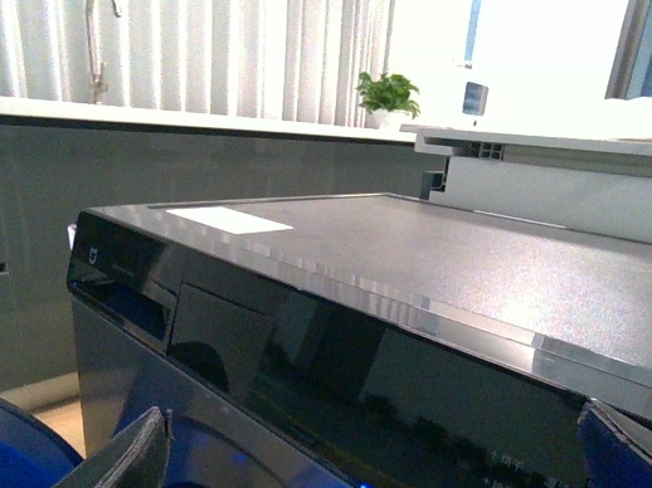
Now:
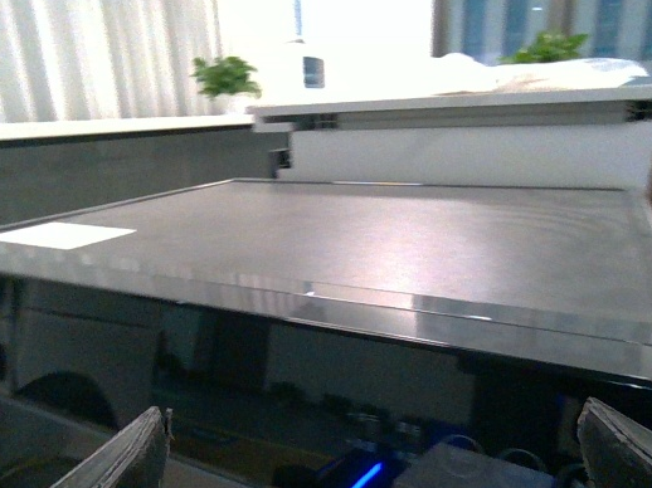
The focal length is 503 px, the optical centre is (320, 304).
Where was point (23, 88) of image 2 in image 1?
[205, 82]
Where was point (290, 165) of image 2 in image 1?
[443, 188]
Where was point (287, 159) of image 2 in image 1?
[443, 182]
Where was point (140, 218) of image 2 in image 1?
[297, 215]
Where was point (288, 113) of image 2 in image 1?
[453, 138]
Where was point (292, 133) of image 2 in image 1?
[452, 158]
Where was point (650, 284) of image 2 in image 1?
out of view
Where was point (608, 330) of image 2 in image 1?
out of view
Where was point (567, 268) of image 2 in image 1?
out of view
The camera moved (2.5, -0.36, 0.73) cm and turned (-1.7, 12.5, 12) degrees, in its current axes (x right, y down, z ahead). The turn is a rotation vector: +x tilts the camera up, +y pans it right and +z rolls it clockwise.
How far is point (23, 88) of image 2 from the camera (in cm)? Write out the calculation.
In image 1: (205, 82)
Lens distortion: small
Without the rotation = (205, 82) rotated by (1.7, -12.5, -12) degrees = (28, 87)
Parallax in x = 28 − 23 = 5 px, too small to triangulate
Estimated depth ≈ 193.1 cm
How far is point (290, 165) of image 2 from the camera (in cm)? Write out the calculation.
In image 1: (443, 188)
Lens distortion: small
Without the rotation = (443, 188) rotated by (1.7, -12.5, -12) degrees = (305, 164)
Parallax in x = 305 − 290 = 15 px
Pixels from centre = 305 − 320 = -15 px
Depth = (focal length × move right − pixels from centre × move ahead) ÷ parallax = (503 × 2.5 − (-15) × 0.73) ÷ 15 = (1257.5 − (-10.95)) ÷ 15 = 1268.45 ÷ 15 = 84.6 cm
